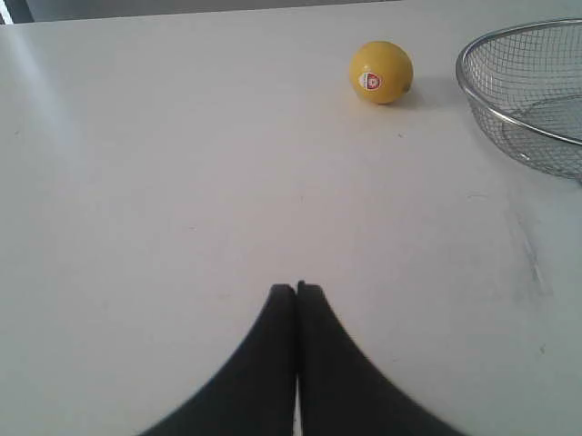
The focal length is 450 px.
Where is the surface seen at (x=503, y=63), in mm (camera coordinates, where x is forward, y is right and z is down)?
(421, 199, -125)

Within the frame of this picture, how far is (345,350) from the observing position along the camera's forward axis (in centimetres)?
8.4

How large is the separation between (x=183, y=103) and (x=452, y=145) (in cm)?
26.7

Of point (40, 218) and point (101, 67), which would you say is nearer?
point (40, 218)

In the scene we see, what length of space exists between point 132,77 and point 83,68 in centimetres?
7.2

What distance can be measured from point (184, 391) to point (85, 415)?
0.05 meters

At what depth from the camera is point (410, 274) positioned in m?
0.28

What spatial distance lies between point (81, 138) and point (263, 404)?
1.341 feet

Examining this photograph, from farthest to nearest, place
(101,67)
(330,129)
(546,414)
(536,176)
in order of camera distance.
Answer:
(101,67) → (330,129) → (536,176) → (546,414)

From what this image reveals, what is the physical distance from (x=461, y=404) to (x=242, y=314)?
12.3cm

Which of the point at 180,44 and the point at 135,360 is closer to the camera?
the point at 135,360

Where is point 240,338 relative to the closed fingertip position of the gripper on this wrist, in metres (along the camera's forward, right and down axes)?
(0.131, -0.029, 0.047)

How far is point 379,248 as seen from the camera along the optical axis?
300mm

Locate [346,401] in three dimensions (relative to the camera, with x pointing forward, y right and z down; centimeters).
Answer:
(6.7, 0.8, 3.0)

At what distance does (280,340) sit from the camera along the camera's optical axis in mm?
87

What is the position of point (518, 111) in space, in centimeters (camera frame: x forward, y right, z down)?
(41.4, 21.0, -7.9)

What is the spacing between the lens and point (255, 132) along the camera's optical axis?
16.43 inches

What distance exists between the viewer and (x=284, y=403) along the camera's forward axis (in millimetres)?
68

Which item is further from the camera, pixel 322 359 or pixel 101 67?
pixel 101 67

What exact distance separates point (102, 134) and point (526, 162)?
37.2cm

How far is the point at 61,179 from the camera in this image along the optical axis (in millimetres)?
370

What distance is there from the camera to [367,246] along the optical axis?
301mm

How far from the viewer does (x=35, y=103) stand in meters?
0.47

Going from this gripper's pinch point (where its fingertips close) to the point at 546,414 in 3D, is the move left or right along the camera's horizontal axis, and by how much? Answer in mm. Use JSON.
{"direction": "right", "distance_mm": 121}

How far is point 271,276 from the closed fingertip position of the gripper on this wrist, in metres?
0.17

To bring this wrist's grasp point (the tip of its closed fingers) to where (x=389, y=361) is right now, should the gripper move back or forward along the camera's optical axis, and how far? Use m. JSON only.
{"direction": "forward", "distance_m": 0.118}

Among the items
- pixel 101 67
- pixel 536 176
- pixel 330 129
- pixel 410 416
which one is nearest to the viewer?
pixel 410 416
